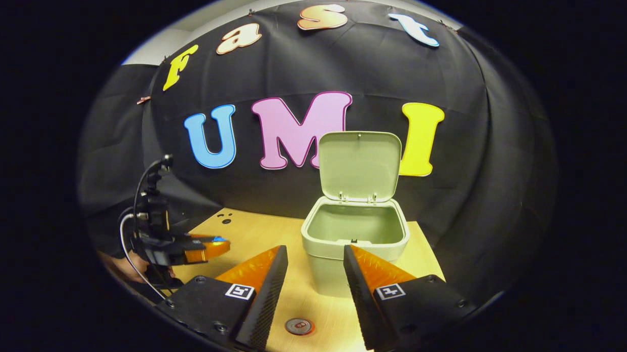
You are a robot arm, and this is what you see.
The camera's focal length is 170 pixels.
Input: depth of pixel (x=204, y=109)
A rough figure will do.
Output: approx. 53 centimeters
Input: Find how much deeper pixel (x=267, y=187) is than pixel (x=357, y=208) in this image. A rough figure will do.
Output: approx. 27 centimeters
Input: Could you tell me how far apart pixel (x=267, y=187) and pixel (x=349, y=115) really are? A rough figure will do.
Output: approx. 47 centimeters
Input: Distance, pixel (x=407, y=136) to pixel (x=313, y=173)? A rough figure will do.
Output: approx. 37 centimeters
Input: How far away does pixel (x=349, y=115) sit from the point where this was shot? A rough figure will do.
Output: approx. 47 centimeters
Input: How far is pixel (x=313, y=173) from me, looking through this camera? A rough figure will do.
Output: approx. 60 centimeters
